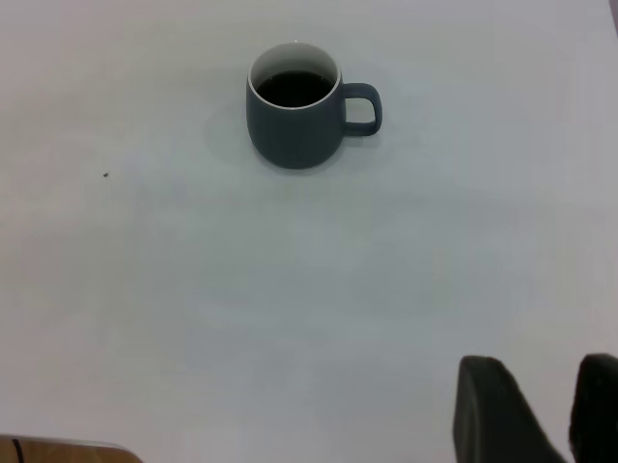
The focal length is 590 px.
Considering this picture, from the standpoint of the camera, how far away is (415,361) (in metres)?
0.485

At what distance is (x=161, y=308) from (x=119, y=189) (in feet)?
0.436

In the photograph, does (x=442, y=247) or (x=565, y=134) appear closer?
(x=442, y=247)

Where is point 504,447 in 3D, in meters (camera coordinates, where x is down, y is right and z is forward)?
(0.032, 0.031, 0.090)

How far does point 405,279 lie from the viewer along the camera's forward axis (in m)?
0.521

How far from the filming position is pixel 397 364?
0.484 metres

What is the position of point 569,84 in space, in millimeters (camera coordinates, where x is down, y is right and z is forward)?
(-165, 286, 640)

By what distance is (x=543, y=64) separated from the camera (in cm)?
65.4

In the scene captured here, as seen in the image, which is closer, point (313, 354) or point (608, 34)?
point (313, 354)

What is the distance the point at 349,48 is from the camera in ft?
2.164

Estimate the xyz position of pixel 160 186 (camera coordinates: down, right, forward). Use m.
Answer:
(-0.048, -0.137, 0.565)

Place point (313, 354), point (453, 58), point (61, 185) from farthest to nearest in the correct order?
point (453, 58) → point (61, 185) → point (313, 354)

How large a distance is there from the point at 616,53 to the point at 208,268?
0.515 m

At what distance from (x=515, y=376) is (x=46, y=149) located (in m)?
0.481

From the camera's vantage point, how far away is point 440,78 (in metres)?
0.640

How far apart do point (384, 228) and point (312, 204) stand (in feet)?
0.235

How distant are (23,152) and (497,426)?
58.5cm

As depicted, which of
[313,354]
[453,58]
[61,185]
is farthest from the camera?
[453,58]

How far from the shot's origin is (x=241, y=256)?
0.530 meters

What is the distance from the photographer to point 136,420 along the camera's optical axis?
45.9cm

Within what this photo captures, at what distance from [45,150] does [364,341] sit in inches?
14.24

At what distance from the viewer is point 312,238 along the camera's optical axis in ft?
1.769

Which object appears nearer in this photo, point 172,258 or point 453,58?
point 172,258
